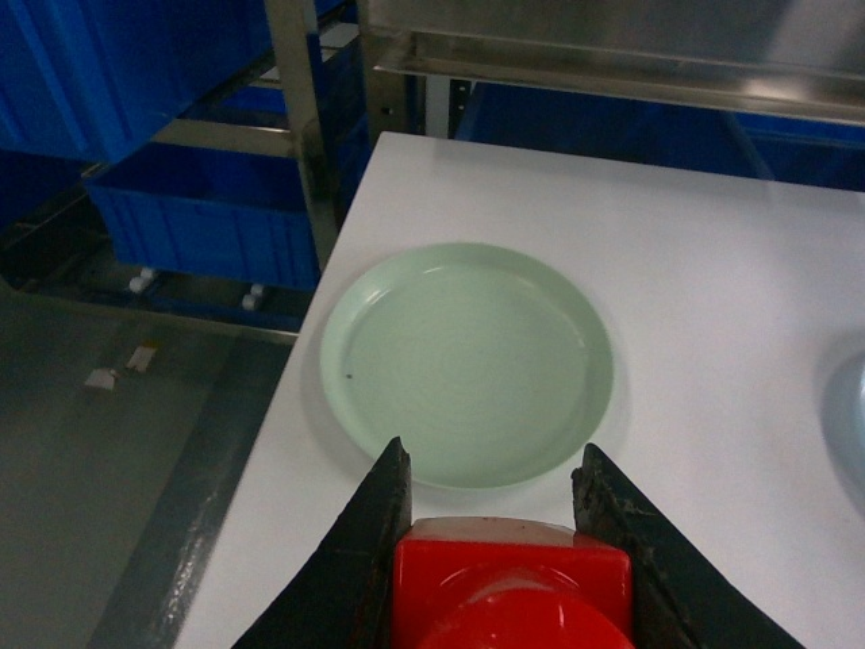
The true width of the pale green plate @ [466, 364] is 178 mm.
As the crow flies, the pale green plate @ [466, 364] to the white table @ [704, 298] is 184 mm.
